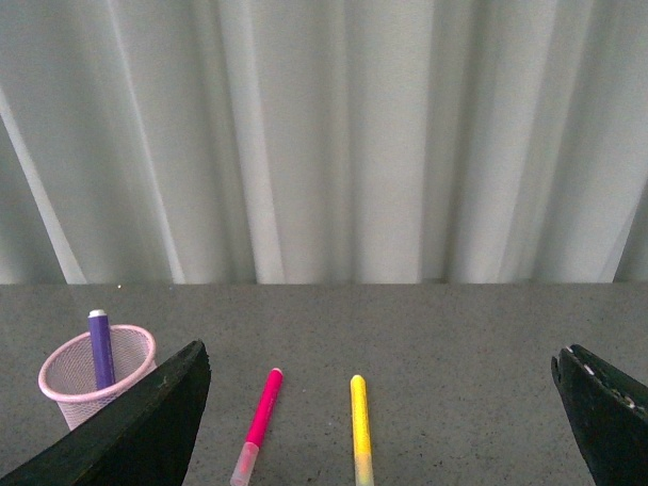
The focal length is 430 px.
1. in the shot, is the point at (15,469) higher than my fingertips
No.
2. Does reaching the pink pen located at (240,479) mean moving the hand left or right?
To line up with the pink pen located at (240,479), the gripper must shift left.
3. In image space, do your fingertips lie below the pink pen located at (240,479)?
No.
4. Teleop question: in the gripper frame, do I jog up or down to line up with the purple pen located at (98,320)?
For pointing at the purple pen located at (98,320), the required vertical shift in the tool frame is down.
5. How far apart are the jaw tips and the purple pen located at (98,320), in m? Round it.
The straight-line distance between the gripper tips and the purple pen located at (98,320) is 0.36 m.
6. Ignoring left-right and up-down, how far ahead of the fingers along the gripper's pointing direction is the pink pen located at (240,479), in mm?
Projected onto the approach axis, the distance from the fingertips to the pink pen located at (240,479) comes to 142 mm.
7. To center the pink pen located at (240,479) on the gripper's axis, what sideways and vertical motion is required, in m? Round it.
In the gripper frame, pointing the fingers straight at the pink pen located at (240,479) calls for a shift of 0.09 m to the left and 0.27 m down.
